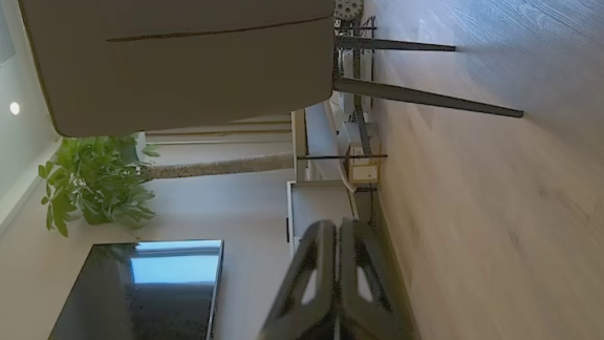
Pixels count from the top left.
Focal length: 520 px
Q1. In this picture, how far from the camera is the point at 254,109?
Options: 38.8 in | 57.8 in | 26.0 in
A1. 38.8 in

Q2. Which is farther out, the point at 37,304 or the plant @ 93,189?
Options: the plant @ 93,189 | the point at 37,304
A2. the plant @ 93,189

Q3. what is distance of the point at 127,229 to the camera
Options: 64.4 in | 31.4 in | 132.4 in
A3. 132.4 in

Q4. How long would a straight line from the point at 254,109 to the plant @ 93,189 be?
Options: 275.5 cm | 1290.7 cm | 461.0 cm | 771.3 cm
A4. 275.5 cm

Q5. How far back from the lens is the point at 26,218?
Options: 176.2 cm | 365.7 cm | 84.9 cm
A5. 365.7 cm

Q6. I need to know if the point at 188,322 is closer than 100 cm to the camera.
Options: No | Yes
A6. No

